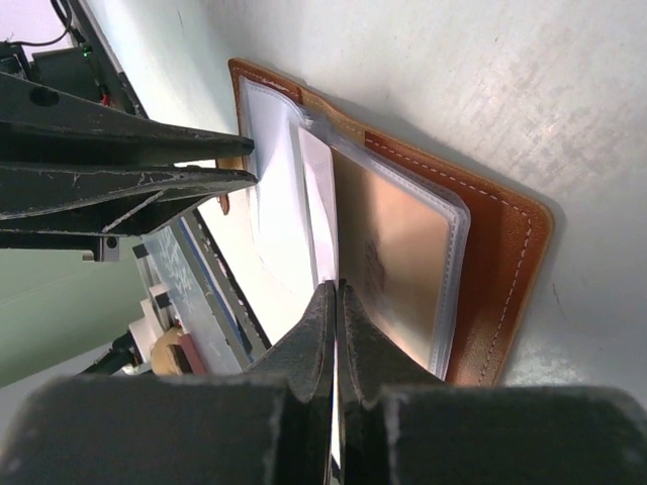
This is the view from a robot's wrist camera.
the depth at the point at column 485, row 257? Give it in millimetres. 106 mm
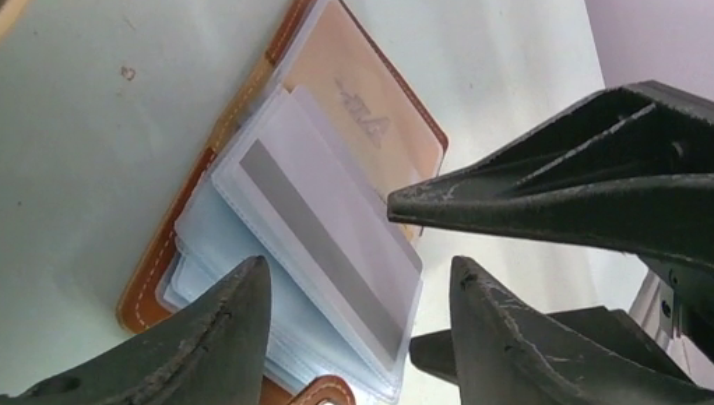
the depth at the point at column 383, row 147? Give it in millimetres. 237 mm
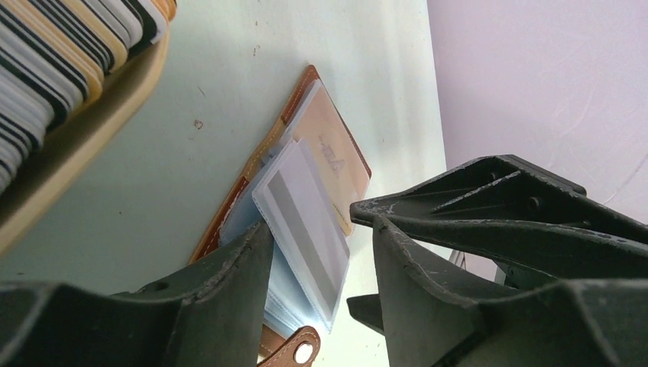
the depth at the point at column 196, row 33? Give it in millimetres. 138 mm
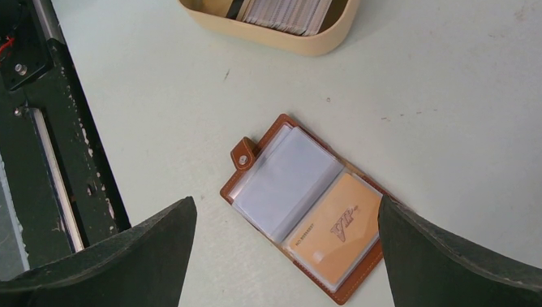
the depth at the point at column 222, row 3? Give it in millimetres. 392 mm
